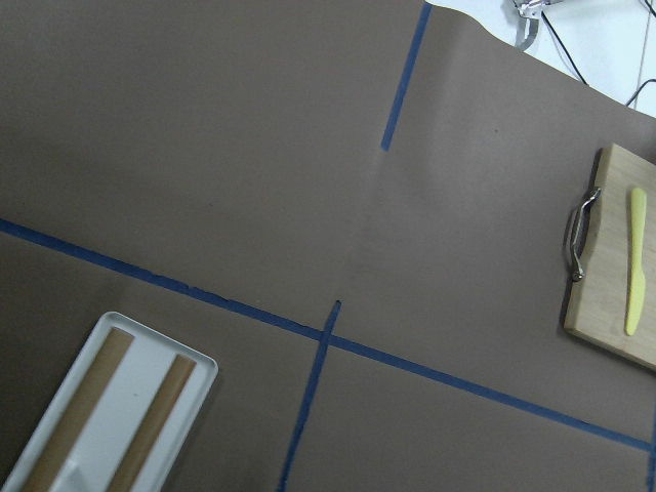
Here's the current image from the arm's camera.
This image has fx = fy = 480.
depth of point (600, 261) about 534 millimeters
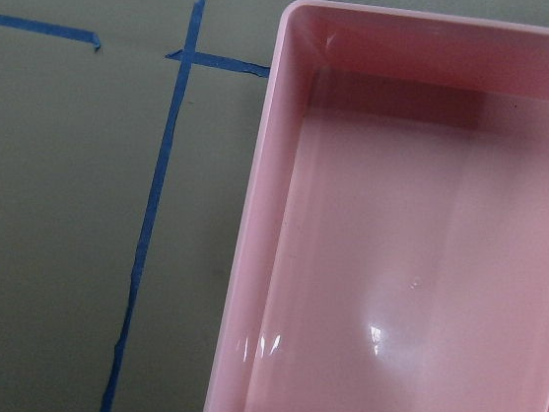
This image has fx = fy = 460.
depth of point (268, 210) about 316 millimeters
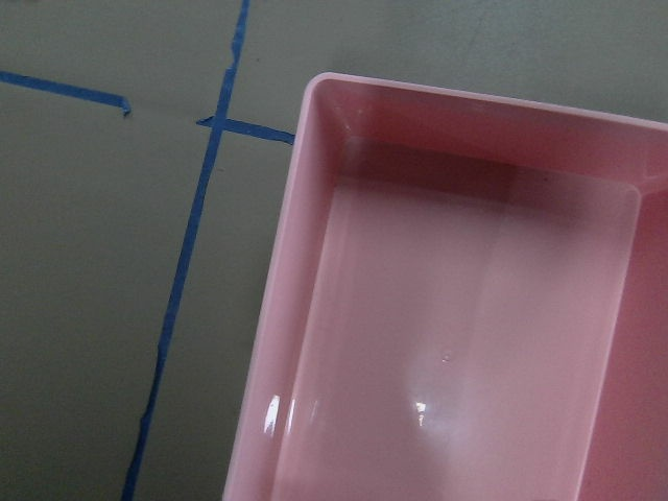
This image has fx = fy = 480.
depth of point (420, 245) about 371 millimeters
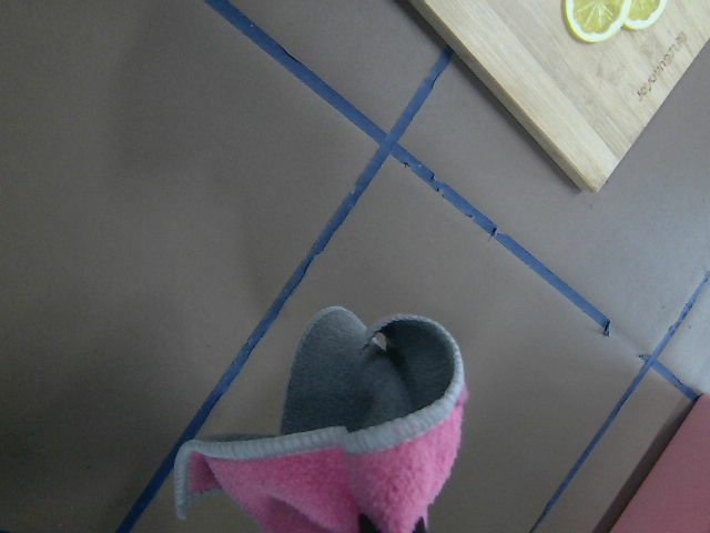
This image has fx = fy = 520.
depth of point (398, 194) about 408 millimeters
